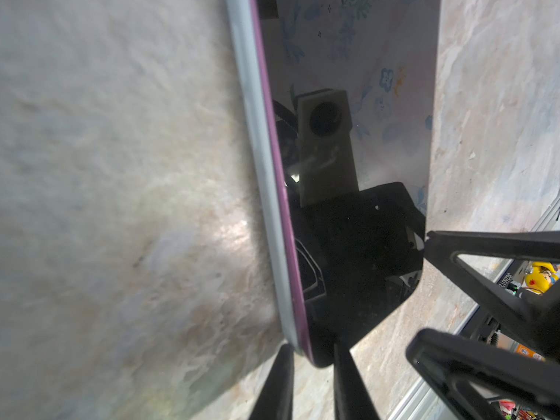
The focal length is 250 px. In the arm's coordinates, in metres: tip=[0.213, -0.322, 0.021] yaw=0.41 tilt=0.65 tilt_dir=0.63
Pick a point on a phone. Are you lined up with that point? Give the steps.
Phone: pixel (347, 255)
Going straight down, the gripper lands at: (310, 356)
Offset right in the picture: about 0.018 m
Offset up in the picture: about 0.035 m
Picture right, in the arm's axes = (cos(yaw), sin(yaw)) = (cos(0.41), sin(0.41)) = (0.917, 0.399)
Picture up, in the arm's axes = (-sin(yaw), cos(yaw)) = (-0.399, 0.917)
Move = offset right * picture right + offset up * picture up = 0.018 * (0.917, 0.399) + 0.035 * (-0.399, 0.917) = (0.003, 0.039) m
Goal = tip + move = (0.213, -0.322) + (0.003, 0.039) = (0.216, -0.283) m
Distance to move = sqrt(0.003^2 + 0.039^2) = 0.039 m
Lined up (within 0.02 m)? 0.039 >= 0.02, so no
